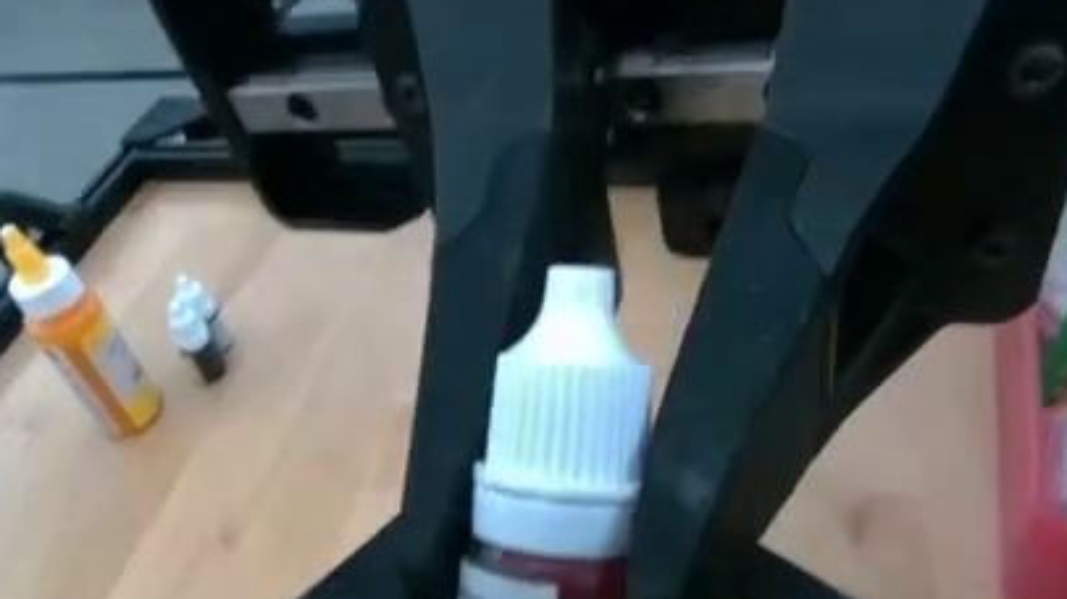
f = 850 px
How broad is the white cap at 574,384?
Something like 13 millimeters.

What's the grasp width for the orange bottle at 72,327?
Maybe 32 millimeters.

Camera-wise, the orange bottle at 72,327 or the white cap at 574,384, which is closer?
The white cap, by the look of it.

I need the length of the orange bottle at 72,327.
Roughly 112 millimeters.

